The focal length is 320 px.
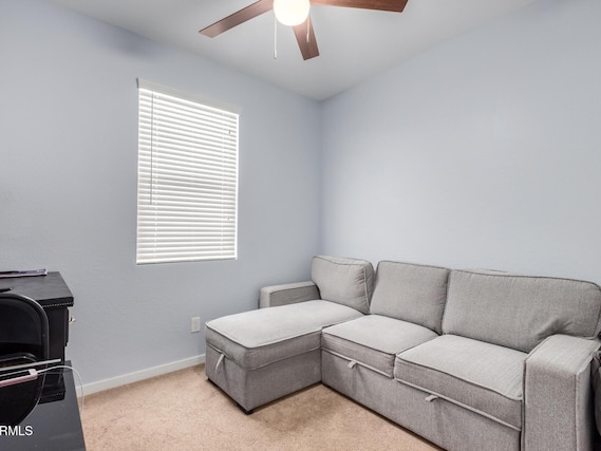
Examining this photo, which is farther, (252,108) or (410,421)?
(252,108)

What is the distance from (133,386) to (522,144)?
3219 millimetres

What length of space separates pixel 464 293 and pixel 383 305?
63cm

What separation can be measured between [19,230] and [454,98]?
3.19 metres

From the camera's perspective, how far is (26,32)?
6.48 feet

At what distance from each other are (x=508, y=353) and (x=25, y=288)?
252 cm

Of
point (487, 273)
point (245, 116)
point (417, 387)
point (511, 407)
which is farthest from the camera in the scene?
point (245, 116)

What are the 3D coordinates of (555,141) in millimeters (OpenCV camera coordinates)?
(1613, -536, 2056)

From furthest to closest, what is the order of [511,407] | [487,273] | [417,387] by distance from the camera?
1. [487,273]
2. [417,387]
3. [511,407]

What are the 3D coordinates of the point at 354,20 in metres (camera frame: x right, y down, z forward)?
(0.38, -1.44, 2.25)

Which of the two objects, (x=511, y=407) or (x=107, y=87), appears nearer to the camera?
(x=511, y=407)

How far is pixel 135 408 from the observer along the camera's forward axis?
204 centimetres

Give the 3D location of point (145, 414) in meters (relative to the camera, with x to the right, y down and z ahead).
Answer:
(-0.97, 1.17, 1.97)

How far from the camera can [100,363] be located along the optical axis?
87.7 inches

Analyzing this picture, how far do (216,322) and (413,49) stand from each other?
106 inches

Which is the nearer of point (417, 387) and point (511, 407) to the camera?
point (511, 407)

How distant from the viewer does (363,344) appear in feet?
6.83

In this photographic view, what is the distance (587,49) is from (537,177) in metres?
0.78

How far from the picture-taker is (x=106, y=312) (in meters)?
2.26

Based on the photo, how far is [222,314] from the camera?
284cm

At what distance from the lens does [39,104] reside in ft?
6.64

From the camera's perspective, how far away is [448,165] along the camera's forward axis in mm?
2581

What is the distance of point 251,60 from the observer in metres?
2.78
